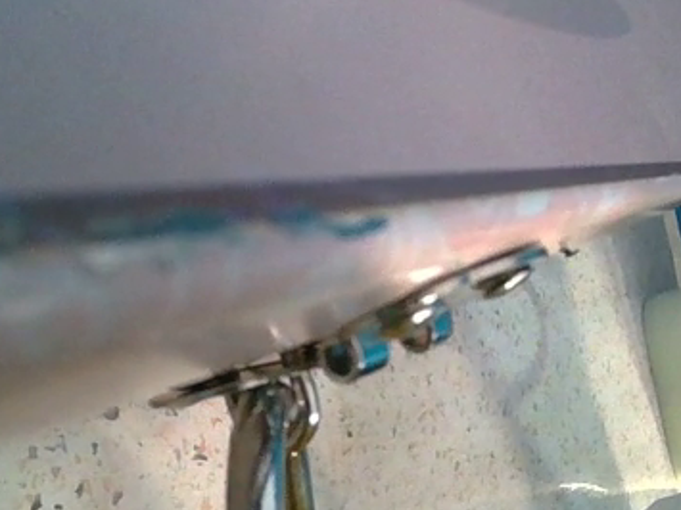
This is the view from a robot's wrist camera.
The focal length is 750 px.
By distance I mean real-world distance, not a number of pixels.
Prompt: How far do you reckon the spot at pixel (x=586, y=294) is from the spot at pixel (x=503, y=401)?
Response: 12.2 cm.

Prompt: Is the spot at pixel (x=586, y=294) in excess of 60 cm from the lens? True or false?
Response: False.

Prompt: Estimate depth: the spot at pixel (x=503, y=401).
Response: 28.0 cm.

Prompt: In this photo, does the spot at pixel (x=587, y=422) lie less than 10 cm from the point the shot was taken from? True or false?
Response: False.

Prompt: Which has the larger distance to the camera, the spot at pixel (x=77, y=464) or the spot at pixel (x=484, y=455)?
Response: The spot at pixel (x=484, y=455).

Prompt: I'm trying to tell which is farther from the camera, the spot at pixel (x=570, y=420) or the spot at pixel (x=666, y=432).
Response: The spot at pixel (x=666, y=432).

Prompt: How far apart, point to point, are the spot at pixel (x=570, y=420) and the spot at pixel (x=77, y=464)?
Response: 24.9 cm.

